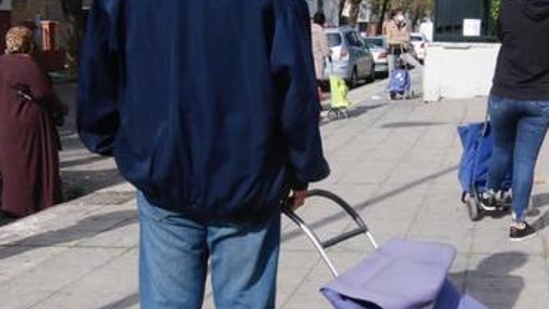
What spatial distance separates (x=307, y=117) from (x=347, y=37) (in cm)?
2264

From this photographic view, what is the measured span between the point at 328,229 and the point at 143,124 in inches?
143

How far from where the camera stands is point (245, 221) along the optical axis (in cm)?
256

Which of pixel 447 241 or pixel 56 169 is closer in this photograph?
pixel 447 241

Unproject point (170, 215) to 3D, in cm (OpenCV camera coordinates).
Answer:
(-31, 18, 258)

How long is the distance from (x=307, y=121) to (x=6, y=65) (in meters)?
5.08

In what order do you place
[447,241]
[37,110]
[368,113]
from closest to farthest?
[447,241]
[37,110]
[368,113]

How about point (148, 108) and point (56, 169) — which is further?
point (56, 169)

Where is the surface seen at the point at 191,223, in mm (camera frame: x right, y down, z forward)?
(-245, 205, 2577)

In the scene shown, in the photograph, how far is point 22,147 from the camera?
23.1 ft

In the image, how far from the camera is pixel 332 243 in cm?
290

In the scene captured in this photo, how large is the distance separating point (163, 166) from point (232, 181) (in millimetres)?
197

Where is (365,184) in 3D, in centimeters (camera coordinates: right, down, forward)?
(82, 27, 777)

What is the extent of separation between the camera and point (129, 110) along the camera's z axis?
8.33 ft

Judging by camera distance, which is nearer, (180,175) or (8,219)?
(180,175)

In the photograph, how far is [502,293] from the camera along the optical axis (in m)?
4.43

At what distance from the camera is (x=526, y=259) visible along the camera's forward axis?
5017 mm

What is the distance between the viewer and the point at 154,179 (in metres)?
2.46

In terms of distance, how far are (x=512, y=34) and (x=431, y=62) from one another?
11.2 metres

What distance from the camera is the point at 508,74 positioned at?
5333 mm

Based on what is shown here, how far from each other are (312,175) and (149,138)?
0.49 metres

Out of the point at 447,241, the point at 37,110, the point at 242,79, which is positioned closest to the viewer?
the point at 242,79

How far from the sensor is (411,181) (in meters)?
7.76
